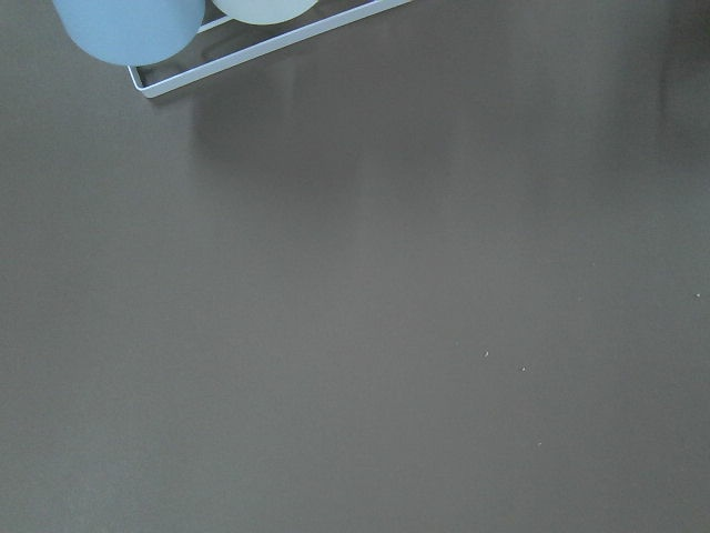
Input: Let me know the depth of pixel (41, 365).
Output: approximately 35.4 centimetres
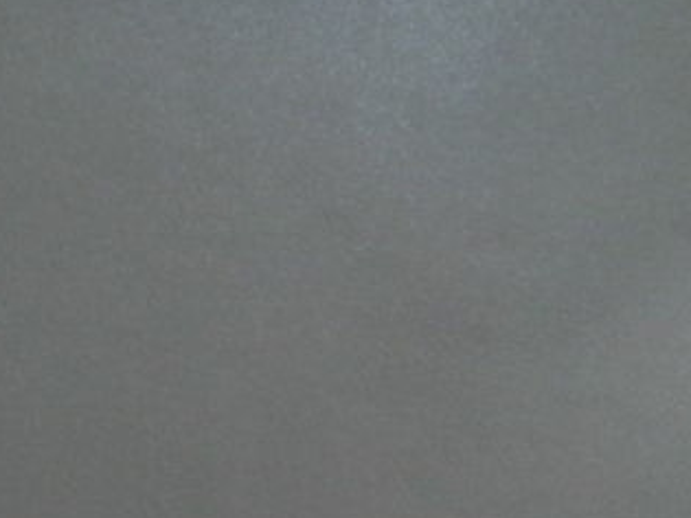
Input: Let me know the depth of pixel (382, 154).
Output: approximately 17.5 centimetres
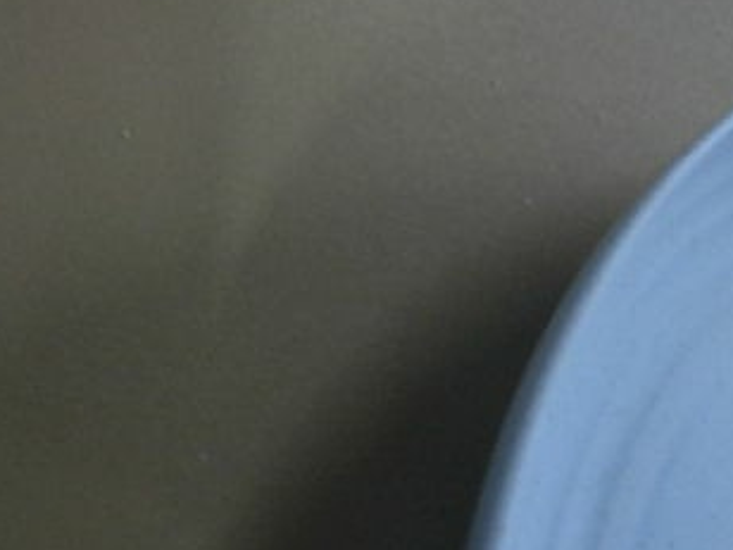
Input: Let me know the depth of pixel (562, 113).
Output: approximately 20.6 centimetres
